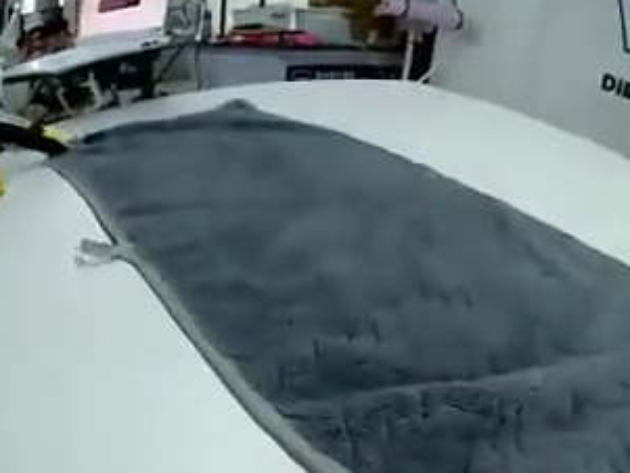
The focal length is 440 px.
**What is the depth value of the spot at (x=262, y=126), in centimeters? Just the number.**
56.8

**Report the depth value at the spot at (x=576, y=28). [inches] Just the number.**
80.9

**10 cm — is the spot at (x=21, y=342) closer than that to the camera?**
nope

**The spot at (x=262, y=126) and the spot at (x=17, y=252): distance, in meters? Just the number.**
0.345

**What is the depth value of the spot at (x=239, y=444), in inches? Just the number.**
6.7

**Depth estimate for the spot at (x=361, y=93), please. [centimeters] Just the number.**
95.3

